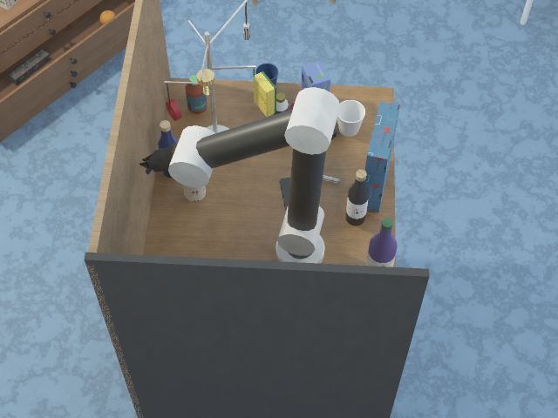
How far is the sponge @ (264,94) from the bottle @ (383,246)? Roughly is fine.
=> roughly 2 ft
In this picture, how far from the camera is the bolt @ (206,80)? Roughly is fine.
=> roughly 8 ft
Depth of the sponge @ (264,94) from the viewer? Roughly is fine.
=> roughly 9 ft
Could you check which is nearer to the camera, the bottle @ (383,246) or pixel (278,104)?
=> the bottle @ (383,246)
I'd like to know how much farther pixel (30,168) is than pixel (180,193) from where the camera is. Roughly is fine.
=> roughly 4 ft
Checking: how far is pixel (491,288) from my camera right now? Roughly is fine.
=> roughly 12 ft
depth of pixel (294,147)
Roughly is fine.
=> roughly 8 ft
